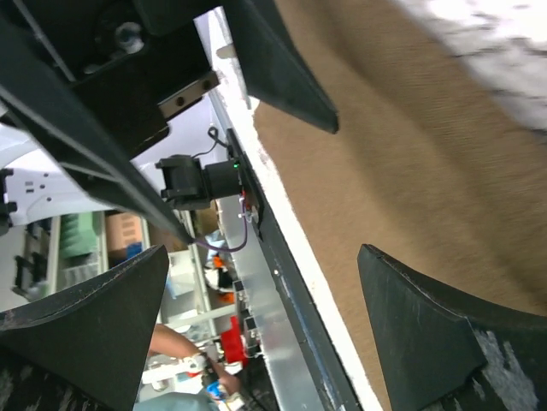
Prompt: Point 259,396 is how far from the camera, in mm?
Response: 1054 millimetres or so.

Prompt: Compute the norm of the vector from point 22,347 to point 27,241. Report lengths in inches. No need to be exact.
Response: Approximately 120 inches.

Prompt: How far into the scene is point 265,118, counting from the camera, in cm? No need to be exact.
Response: I'd estimate 40 centimetres.

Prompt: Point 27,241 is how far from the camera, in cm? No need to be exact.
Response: Somewhere near 250 centimetres.

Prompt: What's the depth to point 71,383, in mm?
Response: The depth is 79 millimetres.

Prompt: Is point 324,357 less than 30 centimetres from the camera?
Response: No.

